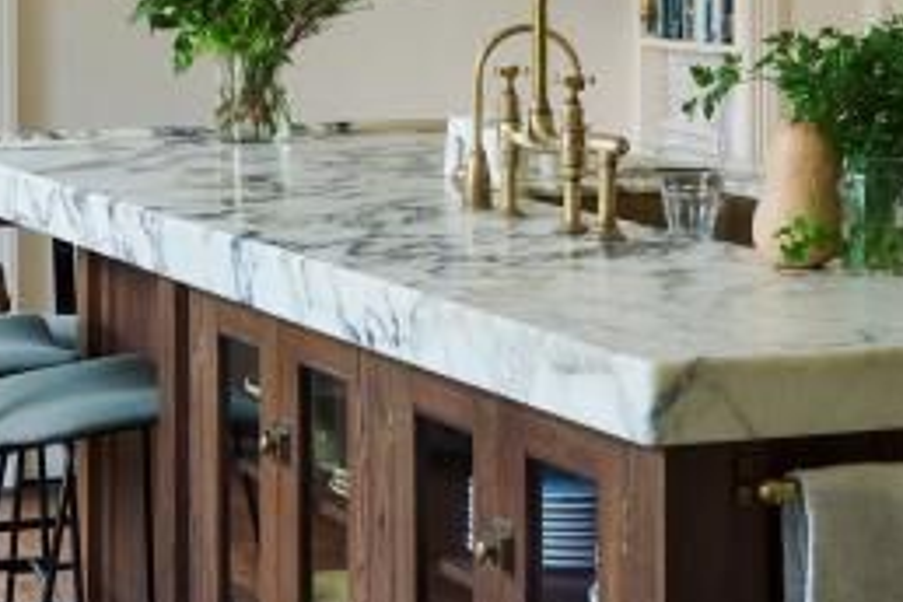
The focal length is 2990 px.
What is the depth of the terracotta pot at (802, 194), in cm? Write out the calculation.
Opposite edges: (812, 124), (788, 269)
True span ≈ 16.4 cm
Apparent span = sqrt((812 - 788)^2 + (269 - 124)^2) = 147 px
Distance = focal length * true span / apparent span = 2990 * 16.4 / 147 = 333.6 cm
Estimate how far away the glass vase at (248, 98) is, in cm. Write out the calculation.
Opposite edges: (252, 55), (252, 143)
True span ≈ 14.9 cm
Apparent span = 143 - 55 = 88 px
Distance = focal length * true span / apparent span = 2990 * 14.9 / 88 = 506.3 cm
